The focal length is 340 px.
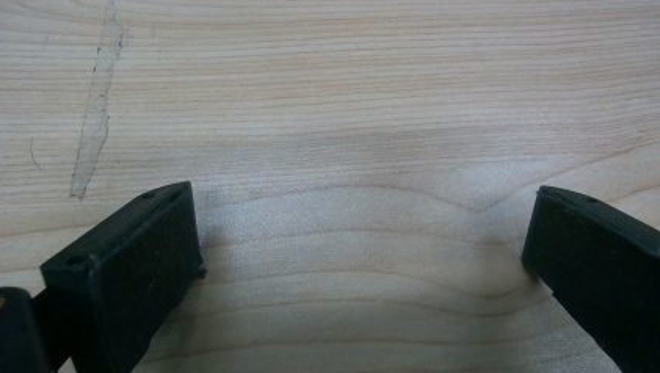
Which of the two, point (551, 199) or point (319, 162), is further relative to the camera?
point (319, 162)

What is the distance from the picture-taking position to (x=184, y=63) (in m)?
0.138

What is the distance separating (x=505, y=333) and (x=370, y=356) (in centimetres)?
4.1

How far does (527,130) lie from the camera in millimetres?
129

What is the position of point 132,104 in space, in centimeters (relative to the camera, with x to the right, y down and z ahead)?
(-7.6, -3.2, 13.0)

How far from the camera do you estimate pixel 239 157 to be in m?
0.122

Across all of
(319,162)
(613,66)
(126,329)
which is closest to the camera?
(126,329)

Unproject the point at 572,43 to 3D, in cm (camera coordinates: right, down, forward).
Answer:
(10.6, -6.2, 14.7)

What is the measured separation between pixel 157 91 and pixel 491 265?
5.39 inches

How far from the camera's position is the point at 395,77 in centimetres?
13.7

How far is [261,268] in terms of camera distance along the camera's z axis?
0.353 feet

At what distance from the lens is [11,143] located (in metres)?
0.122

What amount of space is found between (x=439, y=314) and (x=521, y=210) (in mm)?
46

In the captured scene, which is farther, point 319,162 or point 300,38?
point 300,38

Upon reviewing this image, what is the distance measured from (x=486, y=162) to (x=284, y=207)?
74 mm

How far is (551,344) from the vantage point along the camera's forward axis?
0.330 ft

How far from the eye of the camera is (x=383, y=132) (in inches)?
5.01

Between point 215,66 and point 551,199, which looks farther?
point 215,66

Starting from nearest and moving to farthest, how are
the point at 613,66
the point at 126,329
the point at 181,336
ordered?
the point at 126,329, the point at 181,336, the point at 613,66

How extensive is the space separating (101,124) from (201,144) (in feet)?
0.129

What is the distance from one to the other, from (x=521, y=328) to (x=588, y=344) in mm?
20

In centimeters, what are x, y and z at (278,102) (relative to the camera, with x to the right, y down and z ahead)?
(-2.0, -3.2, 13.2)

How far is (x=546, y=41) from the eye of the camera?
0.147 meters
